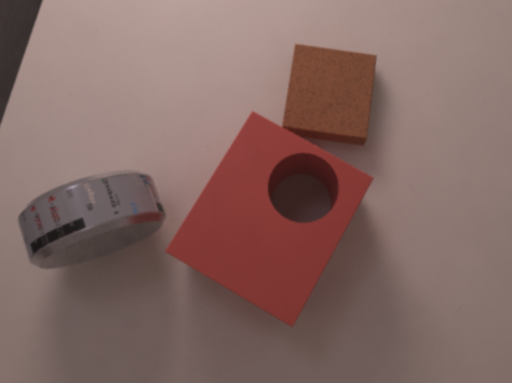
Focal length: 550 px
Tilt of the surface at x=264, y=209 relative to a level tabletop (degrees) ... 0 degrees
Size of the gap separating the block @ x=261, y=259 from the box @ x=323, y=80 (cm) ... 1.2 cm
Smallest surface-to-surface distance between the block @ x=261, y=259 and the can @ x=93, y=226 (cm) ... 1.8 cm
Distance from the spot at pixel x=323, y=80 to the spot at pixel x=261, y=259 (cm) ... 14.5 cm
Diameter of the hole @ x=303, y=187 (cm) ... 4.4 cm
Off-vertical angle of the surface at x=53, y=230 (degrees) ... 73 degrees
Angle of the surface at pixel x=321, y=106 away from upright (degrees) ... 90 degrees
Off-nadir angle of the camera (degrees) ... 10 degrees
